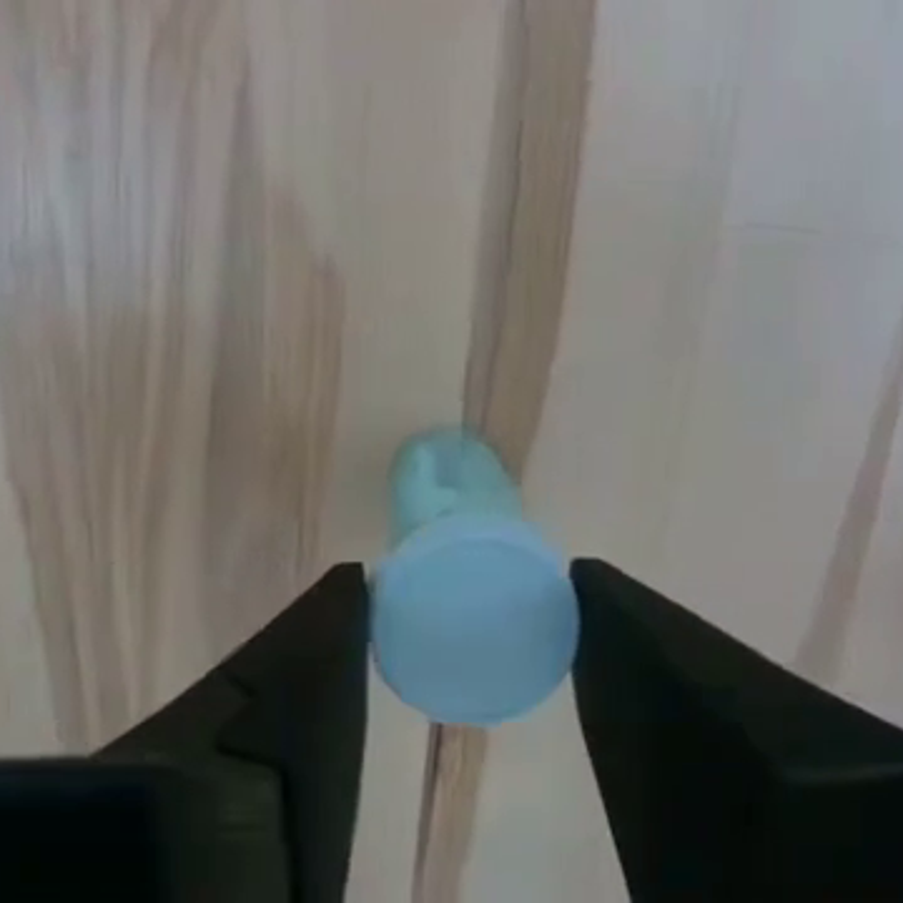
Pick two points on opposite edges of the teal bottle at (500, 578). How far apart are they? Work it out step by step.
Actual span ≈ 2.4 cm
Edge pixels: (375, 571), (570, 583)
Span in pixels = √((570 − 375)² + (583 − 571)²) = 195 px
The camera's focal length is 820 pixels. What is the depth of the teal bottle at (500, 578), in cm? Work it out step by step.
Depth = focal length × actual span ÷ span in pixels = 820 × 2.4 ÷ 195 = 10.1 cm
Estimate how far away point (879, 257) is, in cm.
15.5
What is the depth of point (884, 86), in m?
0.15
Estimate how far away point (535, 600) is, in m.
0.10
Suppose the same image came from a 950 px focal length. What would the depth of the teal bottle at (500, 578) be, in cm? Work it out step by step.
Depth = focal length × actual span ÷ span in pixels = 950 × 2.4 ÷ 195 = 11.7 cm
